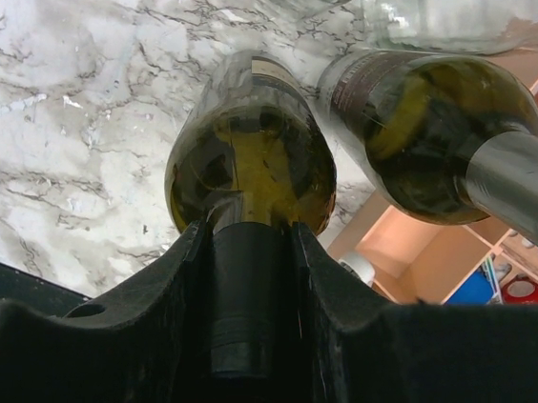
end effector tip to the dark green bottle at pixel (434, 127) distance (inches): 3
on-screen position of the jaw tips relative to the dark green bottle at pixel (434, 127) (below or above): below
